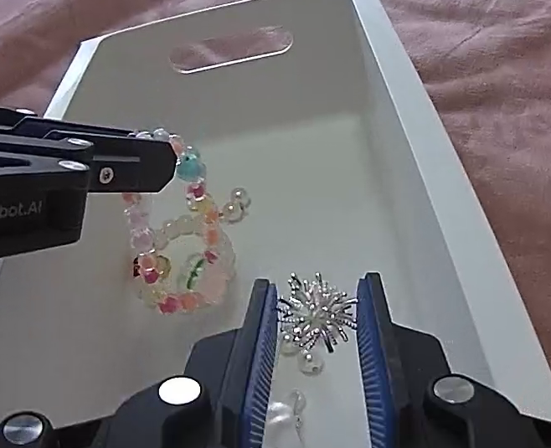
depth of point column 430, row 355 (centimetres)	9
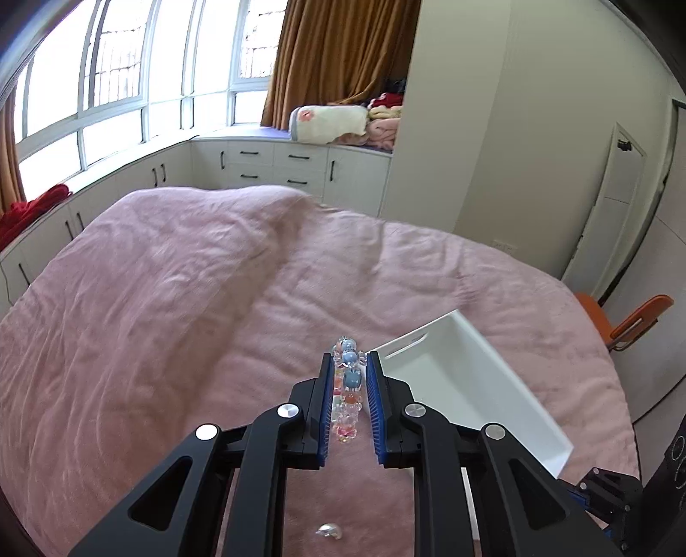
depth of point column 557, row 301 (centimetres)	58
